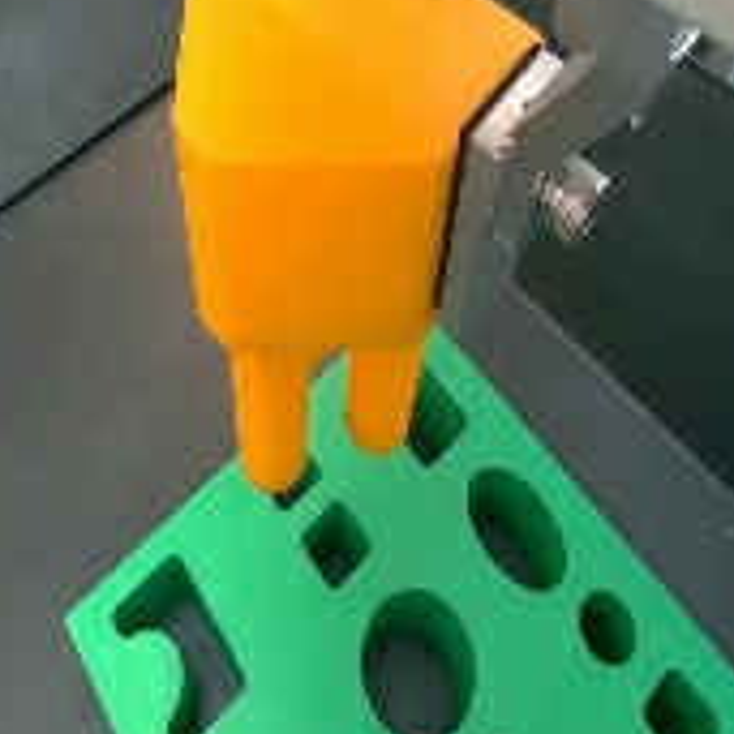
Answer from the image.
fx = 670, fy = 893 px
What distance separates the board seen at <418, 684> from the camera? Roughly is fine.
approximately 36 centimeters
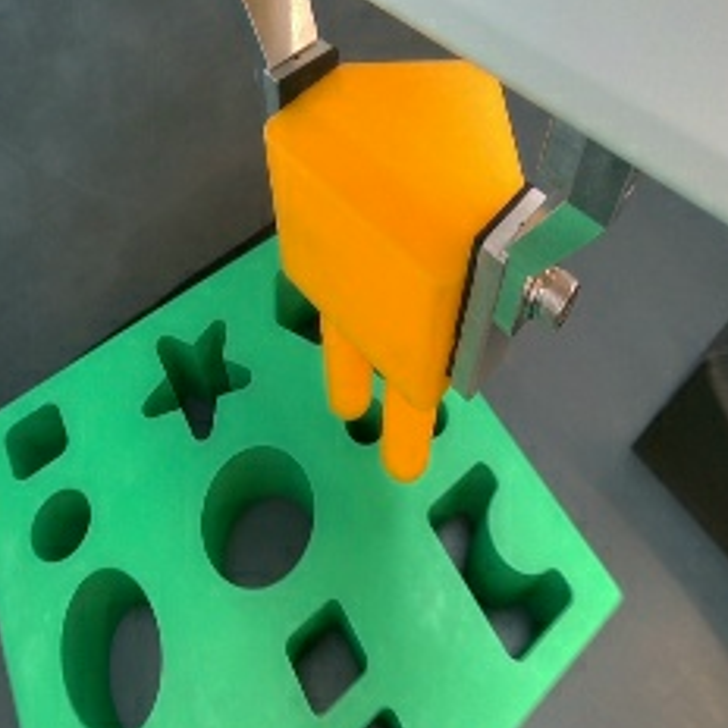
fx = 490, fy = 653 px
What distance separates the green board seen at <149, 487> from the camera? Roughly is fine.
approximately 23 centimeters
